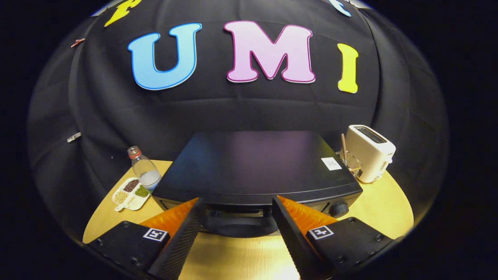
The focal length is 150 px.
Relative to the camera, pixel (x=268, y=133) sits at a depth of thirty-four centimetres.
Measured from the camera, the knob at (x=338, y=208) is seventeen centimetres away.
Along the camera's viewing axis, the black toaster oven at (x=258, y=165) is twenty-three centimetres out.
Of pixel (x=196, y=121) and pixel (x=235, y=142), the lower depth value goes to pixel (x=235, y=142).
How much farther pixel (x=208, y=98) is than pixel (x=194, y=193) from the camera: thirty-four centimetres.
